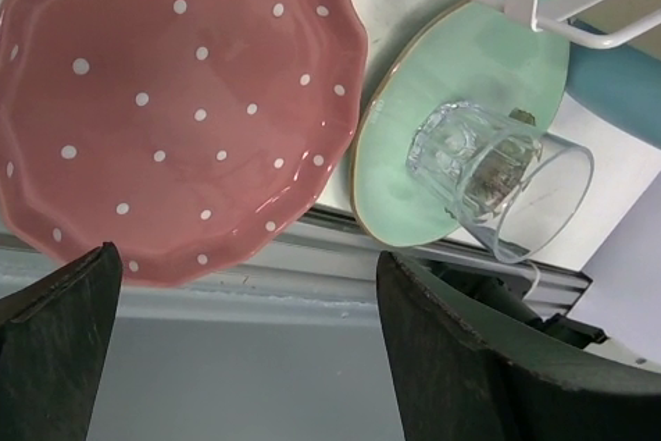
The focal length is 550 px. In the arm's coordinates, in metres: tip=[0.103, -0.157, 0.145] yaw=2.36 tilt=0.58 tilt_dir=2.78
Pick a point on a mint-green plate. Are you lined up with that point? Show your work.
Mint-green plate: at (479, 66)
Where the gripper would land: (105, 77)
Offset right in the picture: about 0.249 m
Offset up in the picture: about -0.049 m (as if seen from straight overhead; perspective puts the point's pixel above the landing spot)
Picture right, in the arm's axes = (cos(yaw), sin(yaw)) = (cos(2.36), sin(2.36)) = (-0.710, 0.704)
Picture up, in the arm's axes = (-sin(yaw), cos(yaw)) = (-0.704, -0.710)
Move = offset right * picture right + offset up * picture up = 0.249 * (-0.710, 0.704) + (-0.049) * (-0.704, -0.710) = (-0.142, 0.210) m
New position = tip + move = (0.103, -0.157) + (-0.142, 0.210) = (-0.039, 0.053) m
Distance to move = sqrt((-0.142)^2 + 0.210^2) = 0.254 m
Lined up (within 0.02 m)? 0.254 >= 0.02, so no
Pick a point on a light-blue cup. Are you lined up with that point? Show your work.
Light-blue cup: at (632, 93)
Where the gripper would land: (105, 77)
Offset right in the picture: about 0.330 m
Offset up in the picture: about -0.061 m
Picture right, in the arm's axes = (cos(yaw), sin(yaw)) = (cos(2.36), sin(2.36)) = (-0.710, 0.704)
Picture up, in the arm's axes = (-sin(yaw), cos(yaw)) = (-0.704, -0.710)
Move = offset right * picture right + offset up * picture up = 0.330 * (-0.710, 0.704) + (-0.061) * (-0.704, -0.710) = (-0.191, 0.276) m
New position = tip + move = (0.103, -0.157) + (-0.191, 0.276) = (-0.088, 0.119) m
Distance to move = sqrt((-0.191)^2 + 0.276^2) = 0.336 m
Lined up (within 0.02 m)? 0.336 >= 0.02, so no
